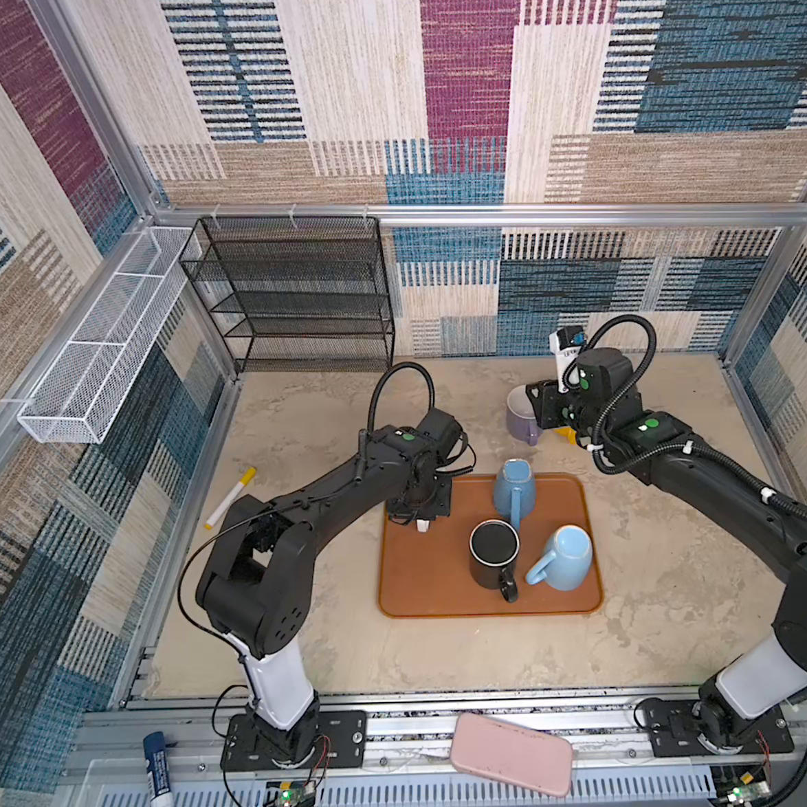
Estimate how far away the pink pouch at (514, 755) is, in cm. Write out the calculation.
Edges: (452, 738), (575, 772)
Actual size ≈ 17.2 cm
Size in pixels = √((575 − 452)² + (772 − 738)²) = 128 px
Focal length ≈ 520 px
Depth = focal length × actual size ÷ size in pixels = 520 × 17.2 ÷ 128 = 69.9 cm
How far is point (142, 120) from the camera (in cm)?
84.4
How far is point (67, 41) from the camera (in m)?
0.73
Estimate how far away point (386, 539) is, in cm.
94.3
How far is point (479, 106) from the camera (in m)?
0.83
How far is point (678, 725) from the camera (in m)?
0.75
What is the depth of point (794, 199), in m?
0.97
